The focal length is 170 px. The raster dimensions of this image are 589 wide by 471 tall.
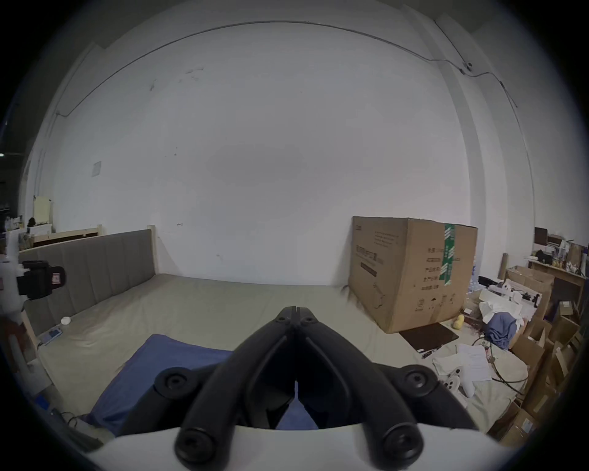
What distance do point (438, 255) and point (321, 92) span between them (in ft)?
4.444

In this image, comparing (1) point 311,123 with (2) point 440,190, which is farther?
(2) point 440,190

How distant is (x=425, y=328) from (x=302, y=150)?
127.6 centimetres

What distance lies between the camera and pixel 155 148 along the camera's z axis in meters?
1.050

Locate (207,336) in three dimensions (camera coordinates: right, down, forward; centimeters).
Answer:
(-33.8, 39.0, 55.3)

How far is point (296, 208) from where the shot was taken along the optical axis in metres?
1.152

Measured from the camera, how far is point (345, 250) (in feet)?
3.934

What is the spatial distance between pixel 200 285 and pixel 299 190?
92.2 cm

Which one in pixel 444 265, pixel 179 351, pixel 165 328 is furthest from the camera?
pixel 444 265

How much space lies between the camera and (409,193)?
3.813 feet

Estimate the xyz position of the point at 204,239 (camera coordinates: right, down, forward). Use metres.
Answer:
(-0.644, 0.024, 1.152)

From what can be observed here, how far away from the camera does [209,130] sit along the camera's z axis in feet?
3.486

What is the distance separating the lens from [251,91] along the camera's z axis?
1039mm

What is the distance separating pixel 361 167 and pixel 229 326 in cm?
125.6

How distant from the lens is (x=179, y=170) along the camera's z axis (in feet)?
3.565

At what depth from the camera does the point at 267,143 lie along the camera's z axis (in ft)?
3.594

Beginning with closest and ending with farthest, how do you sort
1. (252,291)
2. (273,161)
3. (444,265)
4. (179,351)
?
(179,351), (444,265), (252,291), (273,161)

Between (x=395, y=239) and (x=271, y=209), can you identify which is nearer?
(x=395, y=239)

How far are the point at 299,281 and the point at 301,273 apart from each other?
0.217ft

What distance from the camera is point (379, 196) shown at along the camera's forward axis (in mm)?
1160

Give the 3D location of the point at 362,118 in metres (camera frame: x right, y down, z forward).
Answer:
(0.526, -0.908, 1.083)

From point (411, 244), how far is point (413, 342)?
412 millimetres
